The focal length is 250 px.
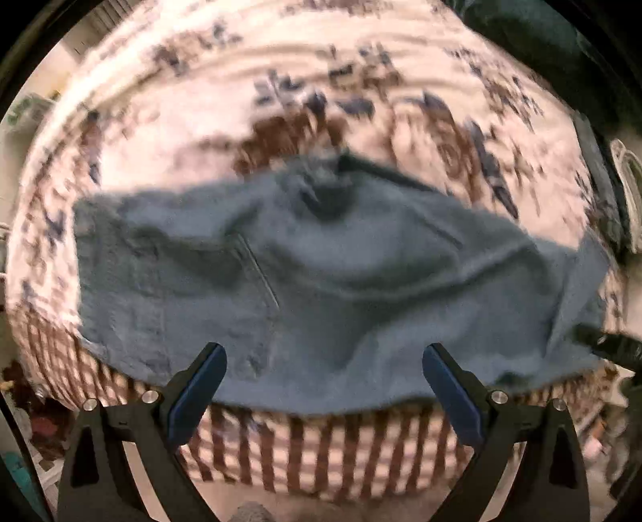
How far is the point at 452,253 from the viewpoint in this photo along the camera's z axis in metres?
0.23

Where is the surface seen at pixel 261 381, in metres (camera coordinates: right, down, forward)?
(-0.057, 0.113, 0.210)

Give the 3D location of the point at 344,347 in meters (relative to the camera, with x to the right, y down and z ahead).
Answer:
(0.022, 0.079, 0.218)

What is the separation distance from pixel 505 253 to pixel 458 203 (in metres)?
0.08

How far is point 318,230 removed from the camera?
0.24m

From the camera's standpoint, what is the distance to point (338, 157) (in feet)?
0.81

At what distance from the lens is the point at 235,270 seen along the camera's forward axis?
0.753 feet

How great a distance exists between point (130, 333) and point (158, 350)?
0.155 feet

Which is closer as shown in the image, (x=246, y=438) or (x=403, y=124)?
(x=246, y=438)

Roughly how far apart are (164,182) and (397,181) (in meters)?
0.27

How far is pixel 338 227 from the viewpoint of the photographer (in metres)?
0.24

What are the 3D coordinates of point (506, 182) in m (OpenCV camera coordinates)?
(0.247, -0.109, 0.252)

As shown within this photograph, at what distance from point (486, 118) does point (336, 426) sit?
45.0cm

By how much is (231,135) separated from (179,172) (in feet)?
0.25

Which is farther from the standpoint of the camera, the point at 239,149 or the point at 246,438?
the point at 239,149

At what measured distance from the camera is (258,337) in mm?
218

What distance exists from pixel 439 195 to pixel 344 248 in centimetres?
12.4

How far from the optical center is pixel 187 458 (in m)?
0.19

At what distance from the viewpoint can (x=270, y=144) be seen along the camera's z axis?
253 mm

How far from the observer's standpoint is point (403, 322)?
0.731ft
